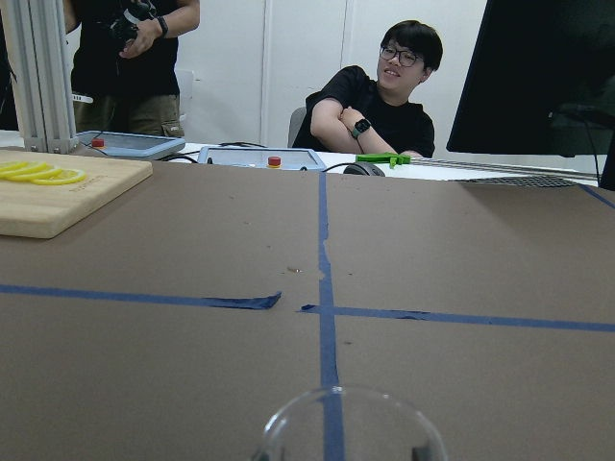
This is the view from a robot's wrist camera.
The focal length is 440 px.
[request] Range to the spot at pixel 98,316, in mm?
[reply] Maybe 284 mm.
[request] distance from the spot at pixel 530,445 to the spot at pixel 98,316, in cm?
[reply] About 25.5 cm, straight-line.
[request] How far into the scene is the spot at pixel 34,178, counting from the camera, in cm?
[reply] 47.1 cm from the camera.
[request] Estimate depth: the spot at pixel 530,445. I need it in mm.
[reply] About 209 mm.
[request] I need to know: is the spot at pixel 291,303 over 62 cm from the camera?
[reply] Nope.
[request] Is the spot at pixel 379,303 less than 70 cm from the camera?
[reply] Yep.
